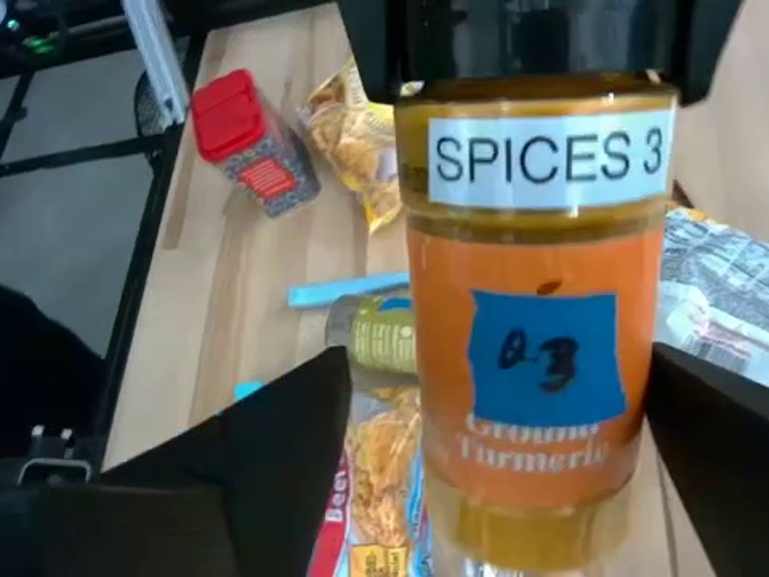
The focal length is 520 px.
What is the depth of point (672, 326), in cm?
25.5
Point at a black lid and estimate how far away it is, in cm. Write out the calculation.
Pixel: (430, 40)
Endpoints: (354, 52), (720, 52)
Size in pixels = 720 - 354 = 366 px
Real size ≈ 5.5 cm
Distance = focal length × real size / size in pixels = 520 × 5.5 / 366 = 7.8 cm
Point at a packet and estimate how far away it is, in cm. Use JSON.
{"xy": [348, 122], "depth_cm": 36.1}
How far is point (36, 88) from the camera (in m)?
1.97
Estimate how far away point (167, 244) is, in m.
0.41
